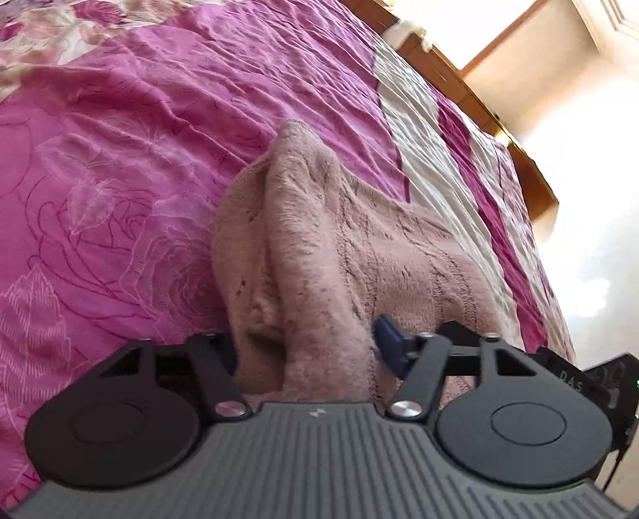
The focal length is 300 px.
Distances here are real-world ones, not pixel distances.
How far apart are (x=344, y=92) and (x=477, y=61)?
8.556 feet

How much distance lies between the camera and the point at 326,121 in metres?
0.377

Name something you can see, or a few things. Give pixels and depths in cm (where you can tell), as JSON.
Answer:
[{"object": "pink knit garment", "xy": [319, 248]}, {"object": "bedspread", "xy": [119, 159], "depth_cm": 15.4}]

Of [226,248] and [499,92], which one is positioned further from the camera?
[499,92]

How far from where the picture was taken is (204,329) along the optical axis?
0.134 meters

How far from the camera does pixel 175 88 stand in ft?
0.694

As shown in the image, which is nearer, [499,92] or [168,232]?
[168,232]

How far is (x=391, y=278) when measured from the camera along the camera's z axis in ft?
0.571

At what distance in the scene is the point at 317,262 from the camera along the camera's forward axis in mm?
128

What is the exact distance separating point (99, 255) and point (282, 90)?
12.27 inches

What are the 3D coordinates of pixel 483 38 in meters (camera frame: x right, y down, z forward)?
(1.535, -1.987, 1.938)

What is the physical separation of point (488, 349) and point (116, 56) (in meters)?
0.335

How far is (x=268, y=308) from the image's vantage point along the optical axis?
119mm

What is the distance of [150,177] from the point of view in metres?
0.162

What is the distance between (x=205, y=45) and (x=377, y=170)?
0.296 metres

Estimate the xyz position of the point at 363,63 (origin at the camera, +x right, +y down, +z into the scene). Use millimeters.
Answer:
(126, -536, 730)

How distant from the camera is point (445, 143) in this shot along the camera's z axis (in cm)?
83.4

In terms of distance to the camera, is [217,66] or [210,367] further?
[217,66]
